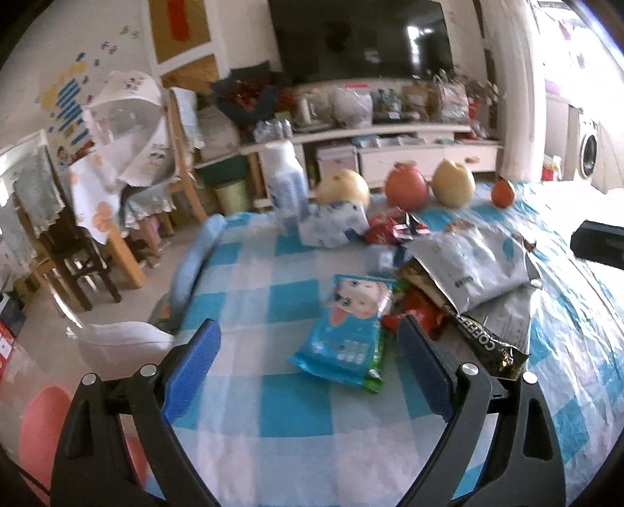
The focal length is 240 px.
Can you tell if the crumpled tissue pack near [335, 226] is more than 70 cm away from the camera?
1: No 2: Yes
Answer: 1
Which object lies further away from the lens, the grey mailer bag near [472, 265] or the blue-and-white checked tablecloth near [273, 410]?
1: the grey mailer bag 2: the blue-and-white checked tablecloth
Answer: 1
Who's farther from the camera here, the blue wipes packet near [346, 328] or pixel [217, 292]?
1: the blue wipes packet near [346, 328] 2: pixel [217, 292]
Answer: 2
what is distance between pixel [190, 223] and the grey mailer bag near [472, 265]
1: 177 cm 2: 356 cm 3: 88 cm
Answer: 1
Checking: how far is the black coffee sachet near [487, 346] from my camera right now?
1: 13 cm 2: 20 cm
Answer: 1
